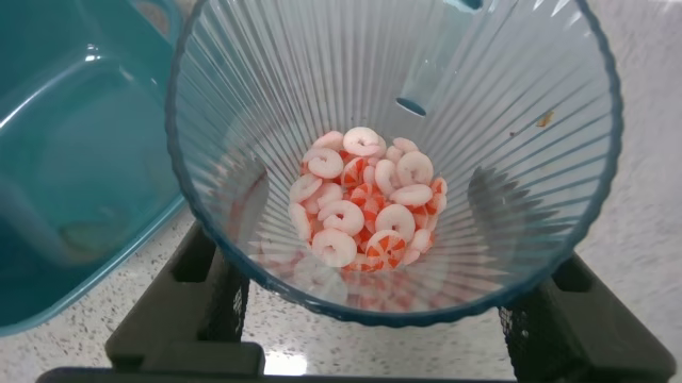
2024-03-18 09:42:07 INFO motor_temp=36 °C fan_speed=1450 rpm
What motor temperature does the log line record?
The log line records a motor temperature of 36 °C.
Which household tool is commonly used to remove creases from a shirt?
A clothes iron
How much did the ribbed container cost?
The photo can't tell us its price.
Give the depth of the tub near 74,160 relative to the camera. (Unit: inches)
10.8
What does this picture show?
A gripper is around a ribbed, see-through cup holding small pale pink rings and red-and-white pieces, on a speckled surface beside a teal container.
